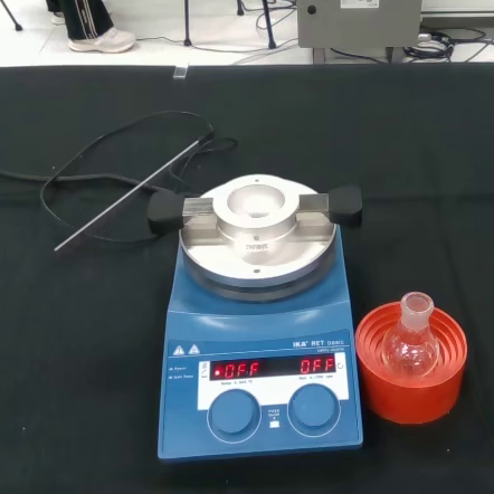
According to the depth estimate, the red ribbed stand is 55.3 centimeters from the camera.
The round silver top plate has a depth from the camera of 59.0 centimeters.
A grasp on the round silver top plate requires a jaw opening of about 10.2 centimeters.
